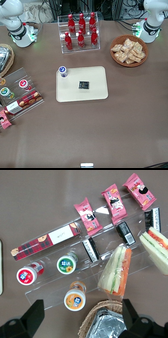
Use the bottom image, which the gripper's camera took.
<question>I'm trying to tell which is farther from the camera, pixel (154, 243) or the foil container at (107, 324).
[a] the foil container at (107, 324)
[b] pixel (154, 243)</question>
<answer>a</answer>
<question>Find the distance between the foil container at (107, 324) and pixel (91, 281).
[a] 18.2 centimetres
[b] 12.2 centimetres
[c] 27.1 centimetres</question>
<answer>a</answer>
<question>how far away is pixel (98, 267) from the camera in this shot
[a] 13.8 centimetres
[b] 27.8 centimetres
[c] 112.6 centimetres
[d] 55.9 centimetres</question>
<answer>d</answer>
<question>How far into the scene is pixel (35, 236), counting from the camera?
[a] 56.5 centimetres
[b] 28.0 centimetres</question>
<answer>a</answer>
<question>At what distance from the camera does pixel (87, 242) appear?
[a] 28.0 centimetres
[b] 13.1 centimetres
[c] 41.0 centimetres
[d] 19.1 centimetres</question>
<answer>c</answer>
